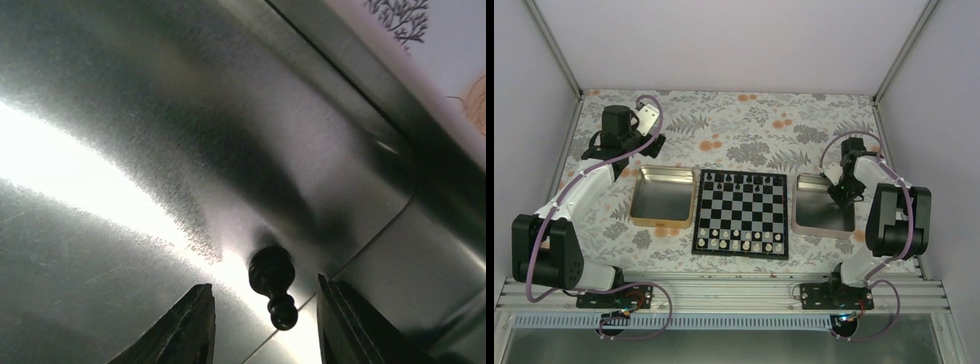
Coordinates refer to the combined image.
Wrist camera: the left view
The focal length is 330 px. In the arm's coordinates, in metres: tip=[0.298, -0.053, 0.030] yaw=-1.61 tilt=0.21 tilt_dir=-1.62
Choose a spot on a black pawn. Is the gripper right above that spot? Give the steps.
Black pawn: at (273, 284)
Spot straight below the gripper: (265, 273)
Error right in the image ≈ 0.002 m
Error up in the image ≈ -0.003 m
Image right, in the arm's axes = (cos(yaw), sin(yaw)) = (cos(-1.61), sin(-1.61)) = (-0.039, -0.999)
Image up, in the arm's axes = (-sin(yaw), cos(yaw)) = (0.999, -0.039)
Move = error right × image right + error up × image up = 0.002 × (-0.039, -0.999) + (-0.003) × (0.999, -0.039) = (-0.003, -0.002) m
New position = tip + move = (0.298, -0.053) + (-0.003, -0.002) = (0.295, -0.055) m
Distance to move = √((-0.003)² + (-0.002)²) = 0.004 m
Lined up (within 0.02 m)? 0.004 < 0.02, so yes
